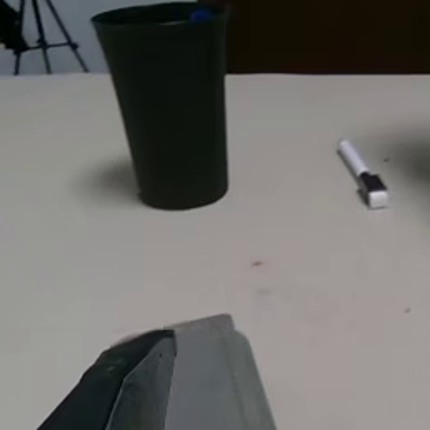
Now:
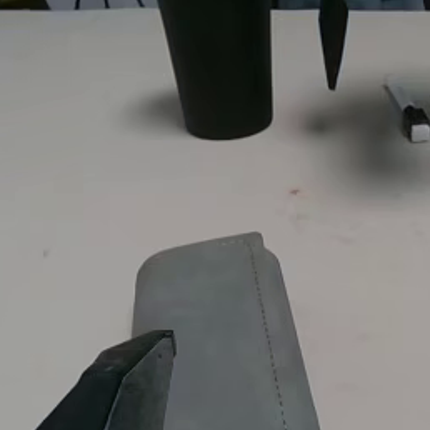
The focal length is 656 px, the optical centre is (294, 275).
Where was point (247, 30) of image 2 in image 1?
[205, 99]
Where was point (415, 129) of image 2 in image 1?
[373, 195]
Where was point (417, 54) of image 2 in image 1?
[367, 118]
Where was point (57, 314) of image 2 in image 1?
[14, 406]
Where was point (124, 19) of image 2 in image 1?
[70, 85]
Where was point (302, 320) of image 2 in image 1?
[277, 403]
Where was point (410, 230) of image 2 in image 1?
[379, 301]
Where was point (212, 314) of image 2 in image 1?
[187, 406]
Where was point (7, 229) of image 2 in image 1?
out of view
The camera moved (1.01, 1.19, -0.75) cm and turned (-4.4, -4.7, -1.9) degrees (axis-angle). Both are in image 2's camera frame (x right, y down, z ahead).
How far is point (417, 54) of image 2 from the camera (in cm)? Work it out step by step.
In image 1: (367, 118)
Lens distortion: small
Corrected for the turn = (367, 118) rotated by (4.4, 4.7, 1.9) degrees = (431, 65)
Parallax in x = 431 − 417 = 14 px
Pixels from centre = 431 − 294 = 137 px
Depth = (focal length × move right − pixels from centre × move ahead) / parallax = (656 × 1.01 − 137 × (-0.75)) / 14 = (662.56 − (-102.75)) / 14 = 765.31 / 14 = 54.7 cm
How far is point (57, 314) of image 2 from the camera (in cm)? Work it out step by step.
In image 1: (14, 406)
Lens distortion: small
Corrected for the turn = (14, 406) rotated by (4.4, 4.7, 1.9) degrees = (75, 343)
Parallax in y = 343 − 314 = 29 px
Pixels from centre = 343 − 275 = 68 px
Depth = (focal length × move down − pixels from centre × move ahead) / parallax = (656 × 1.19 − 68 × (-0.75)) / 29 = (780.64 − (-51)) / 29 = 831.64 / 29 = 28.7 cm
